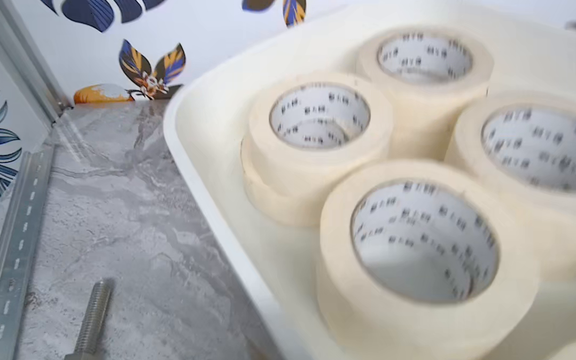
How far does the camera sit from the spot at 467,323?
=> 159 millimetres
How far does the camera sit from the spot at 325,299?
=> 201 millimetres
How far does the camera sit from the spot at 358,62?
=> 314 millimetres
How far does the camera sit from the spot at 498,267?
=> 178 millimetres
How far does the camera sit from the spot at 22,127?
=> 431 millimetres
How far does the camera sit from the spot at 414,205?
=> 222 millimetres
